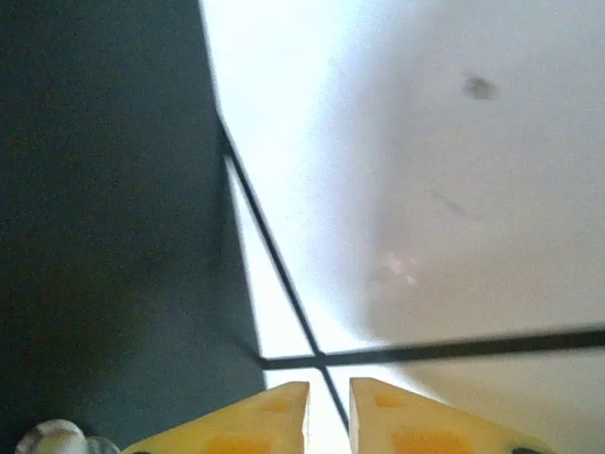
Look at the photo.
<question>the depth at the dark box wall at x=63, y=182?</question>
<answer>8.9 centimeters</answer>
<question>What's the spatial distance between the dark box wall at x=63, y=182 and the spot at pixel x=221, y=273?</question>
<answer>4.5 centimeters</answer>
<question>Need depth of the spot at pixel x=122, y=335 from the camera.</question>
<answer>10.0 centimeters</answer>
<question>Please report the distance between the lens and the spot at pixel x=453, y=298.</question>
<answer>8.3 centimeters</answer>
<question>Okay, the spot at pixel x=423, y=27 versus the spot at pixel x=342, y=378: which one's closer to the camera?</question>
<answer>The spot at pixel x=423, y=27</answer>
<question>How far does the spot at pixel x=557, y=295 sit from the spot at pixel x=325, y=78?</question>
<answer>5.6 centimeters</answer>
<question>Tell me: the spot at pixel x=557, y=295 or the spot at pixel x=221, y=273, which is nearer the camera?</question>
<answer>The spot at pixel x=557, y=295</answer>
